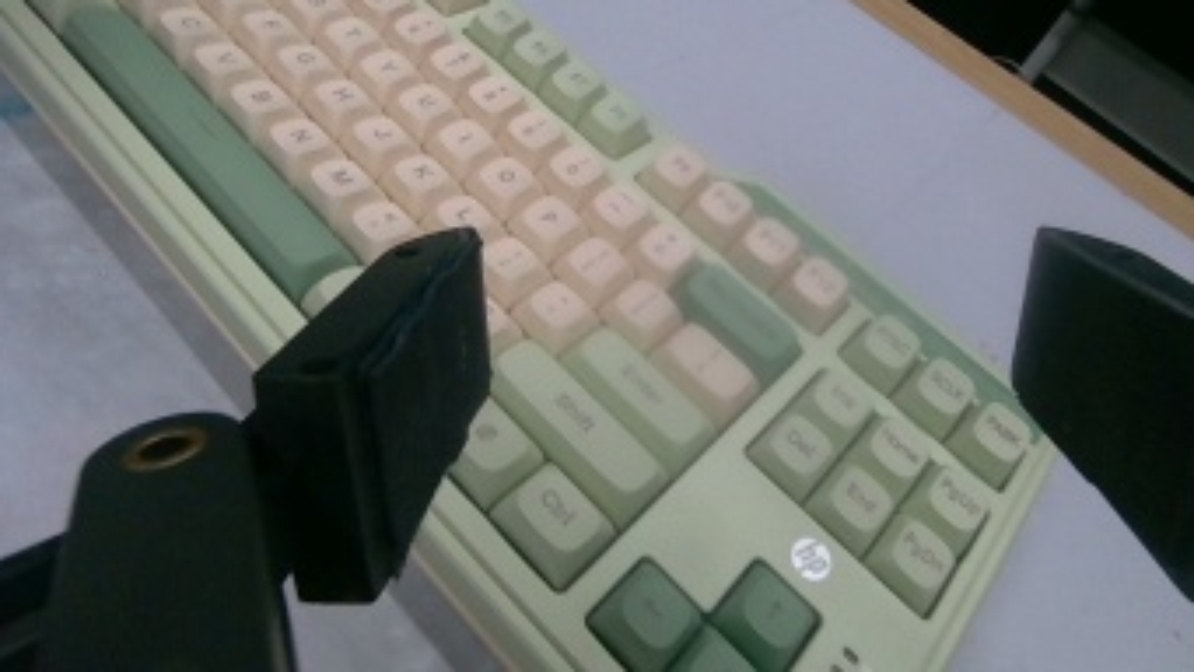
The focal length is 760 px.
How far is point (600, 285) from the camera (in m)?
0.208
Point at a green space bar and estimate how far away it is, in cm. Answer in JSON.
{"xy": [236, 183], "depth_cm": 19.5}
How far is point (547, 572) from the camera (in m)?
0.162
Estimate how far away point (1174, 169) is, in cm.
149.7
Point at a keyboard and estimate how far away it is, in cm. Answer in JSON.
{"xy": [740, 484], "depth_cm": 18.8}
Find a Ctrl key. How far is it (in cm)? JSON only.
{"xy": [551, 523], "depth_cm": 16.2}
